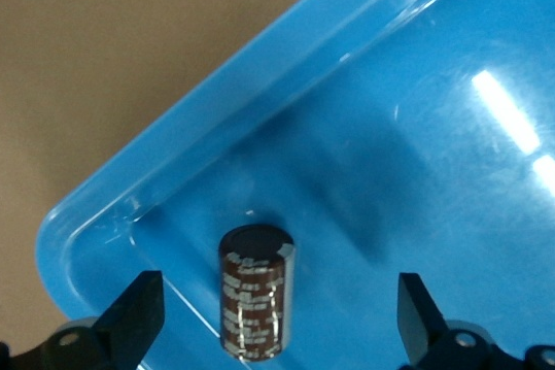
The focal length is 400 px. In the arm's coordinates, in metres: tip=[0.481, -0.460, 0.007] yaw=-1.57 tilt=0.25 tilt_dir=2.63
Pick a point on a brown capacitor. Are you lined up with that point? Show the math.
Brown capacitor: at (254, 291)
Going straight down, the gripper lands at: (280, 294)
Error right in the picture ≈ -0.007 m
Error up in the picture ≈ 0.014 m
Picture right, in the arm's axes = (cos(yaw), sin(yaw)) = (cos(-1.57), sin(-1.57)) = (0.001, -1.000)
Picture up, in the arm's axes = (-sin(yaw), cos(yaw)) = (1.000, 0.001)
Move = error right × picture right + error up × picture up = -0.007 × (0.001, -1.000) + 0.014 × (1.000, 0.001) = (0.014, 0.007) m
New position = tip + move = (0.481, -0.460) + (0.014, 0.007) = (0.495, -0.453) m
Distance to move = √(0.014² + 0.007²) = 0.016 m
Lined up (within 0.02 m)? 0.016 < 0.02, so yes
